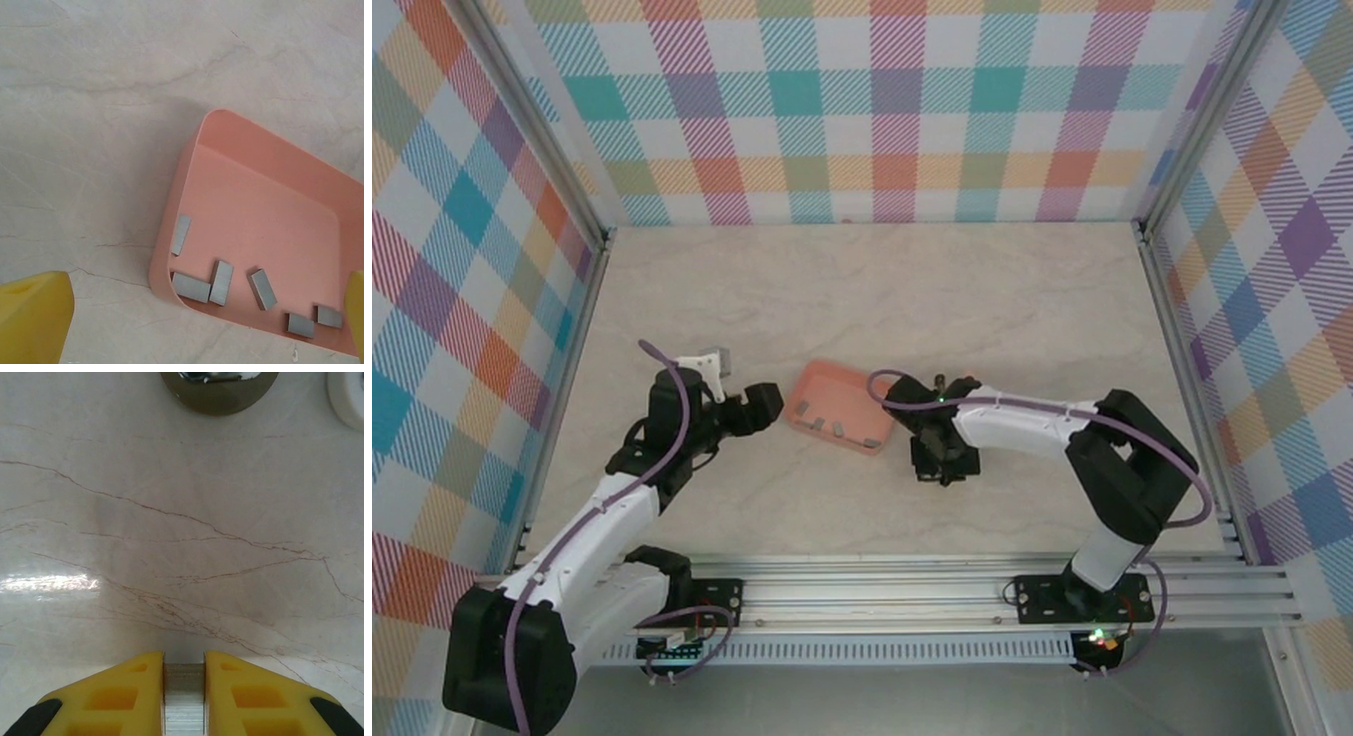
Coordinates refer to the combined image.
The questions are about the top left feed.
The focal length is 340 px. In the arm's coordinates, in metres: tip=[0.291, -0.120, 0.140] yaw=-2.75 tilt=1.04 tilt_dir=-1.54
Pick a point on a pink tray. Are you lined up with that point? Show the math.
Pink tray: pixel (299, 153)
Where the gripper would land if lowered straight down: (91, 315)
Offset right in the picture ~ 0.128 m
Offset up in the picture ~ 0.113 m
Picture right, in the arm's axes = (cos(yaw), sin(yaw)) = (cos(-2.75), sin(-2.75)) = (-0.924, -0.382)
Picture up, in the arm's axes = (-sin(yaw), cos(yaw)) = (0.382, -0.924)
Move = offset right * picture right + offset up * picture up = 0.128 * (-0.924, -0.382) + 0.113 * (0.382, -0.924) = (-0.075, -0.153) m
New position = tip + move = (0.291, -0.120) + (-0.075, -0.153) = (0.216, -0.273) m
Distance to move = sqrt((-0.075)**2 + (-0.153)**2) = 0.170 m
Lined up (within 0.02 m)? 0.170 >= 0.02, so no
